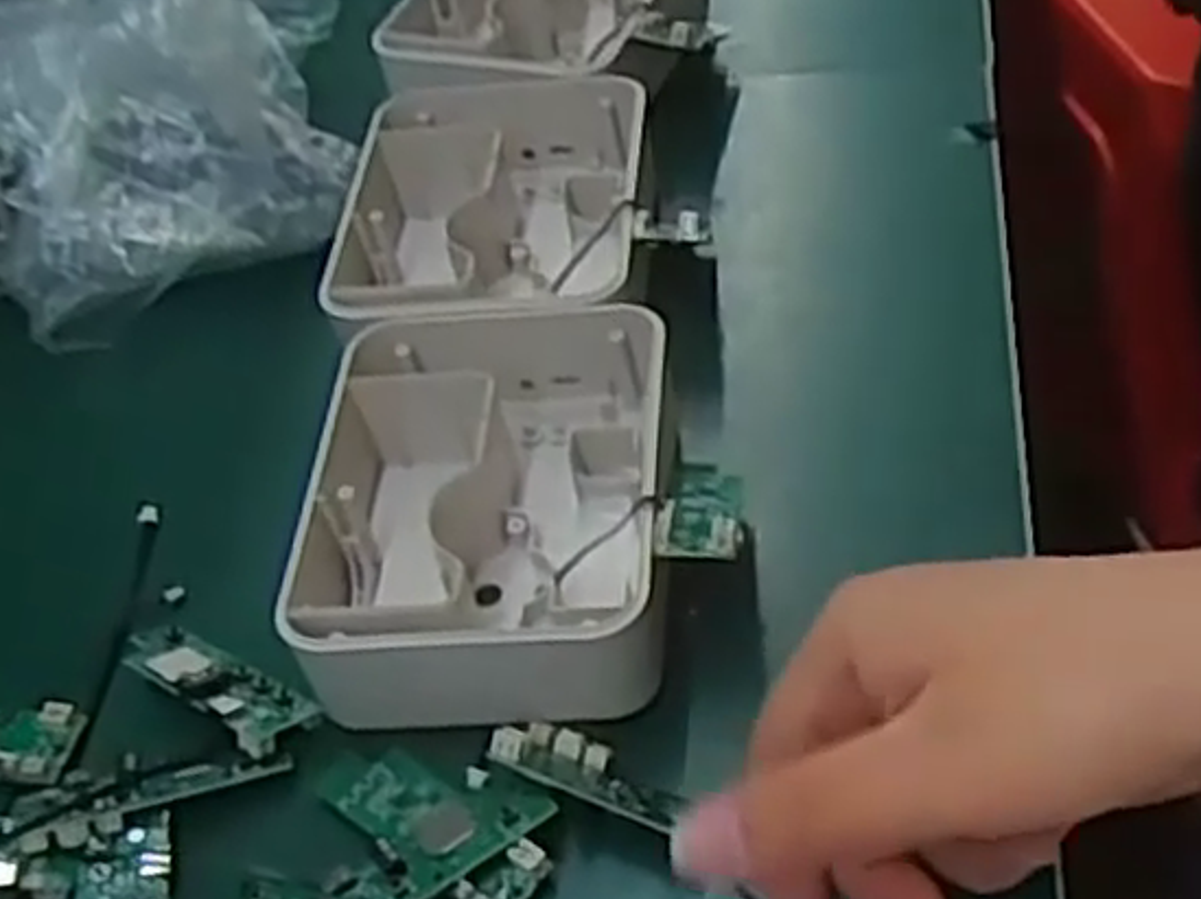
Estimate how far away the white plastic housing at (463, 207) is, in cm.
51.8
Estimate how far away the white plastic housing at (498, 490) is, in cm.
43.1
